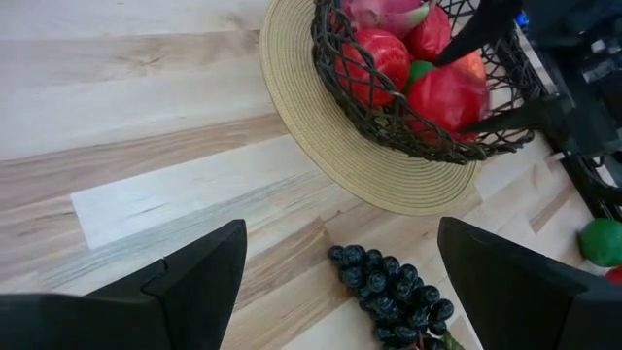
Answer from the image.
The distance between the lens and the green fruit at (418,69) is 0.345 metres.
